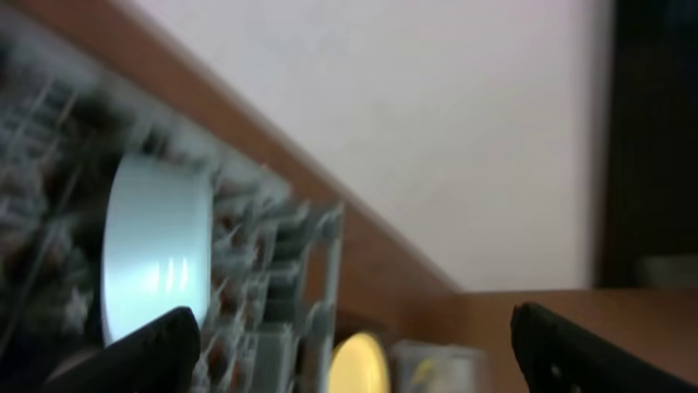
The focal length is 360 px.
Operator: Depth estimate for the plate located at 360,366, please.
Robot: 55.2 centimeters
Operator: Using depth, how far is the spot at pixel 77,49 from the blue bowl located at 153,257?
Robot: 20.6 centimeters
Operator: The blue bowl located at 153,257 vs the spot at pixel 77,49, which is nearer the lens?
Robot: The blue bowl located at 153,257
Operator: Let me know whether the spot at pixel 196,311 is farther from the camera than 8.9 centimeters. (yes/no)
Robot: Yes
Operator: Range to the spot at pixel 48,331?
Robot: 22.4 centimeters
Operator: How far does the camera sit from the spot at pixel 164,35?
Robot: 34.9 centimeters
